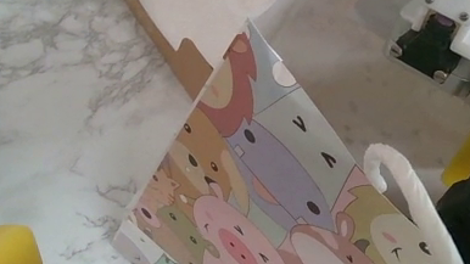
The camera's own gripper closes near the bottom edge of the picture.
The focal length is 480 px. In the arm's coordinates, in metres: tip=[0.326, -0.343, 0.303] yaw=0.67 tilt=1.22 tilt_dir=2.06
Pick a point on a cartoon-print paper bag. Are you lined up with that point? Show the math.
Cartoon-print paper bag: at (258, 224)
Going straight down, the gripper lands: below the image
Offset right in the image ~ 0.040 m
Offset up in the image ~ 0.057 m
Image right, in the arm's axes = (cos(yaw), sin(yaw)) = (cos(0.67), sin(0.67)) = (0.784, 0.621)
Image up, in the arm's axes = (-sin(yaw), cos(yaw)) = (-0.621, 0.784)
Move = offset right * image right + offset up * image up = 0.040 * (0.784, 0.621) + 0.057 * (-0.621, 0.784) = (-0.004, 0.070) m
Goal = tip + move = (0.326, -0.343) + (-0.004, 0.070) = (0.322, -0.273) m
Distance to move = sqrt((-0.004)**2 + 0.070**2) = 0.070 m
Lined up (within 0.02 m)? 0.070 >= 0.02, so no
